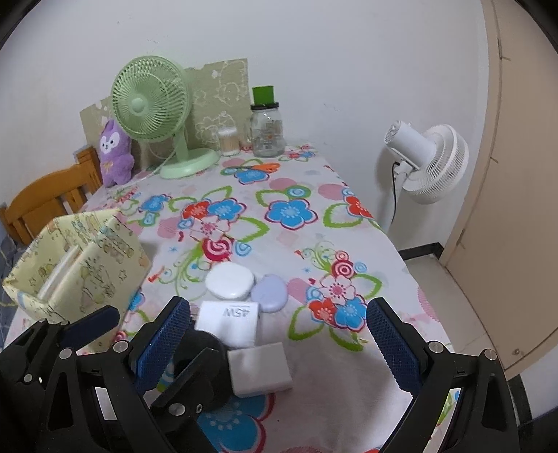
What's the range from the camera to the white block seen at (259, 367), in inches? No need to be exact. approximately 6 inches
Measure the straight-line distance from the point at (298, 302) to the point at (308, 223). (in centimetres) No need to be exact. approximately 14 centimetres
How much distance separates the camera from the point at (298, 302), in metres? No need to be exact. approximately 0.22 metres
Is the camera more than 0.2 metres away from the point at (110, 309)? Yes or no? no
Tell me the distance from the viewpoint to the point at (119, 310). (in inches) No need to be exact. approximately 8 inches
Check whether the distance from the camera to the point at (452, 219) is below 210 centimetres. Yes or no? yes
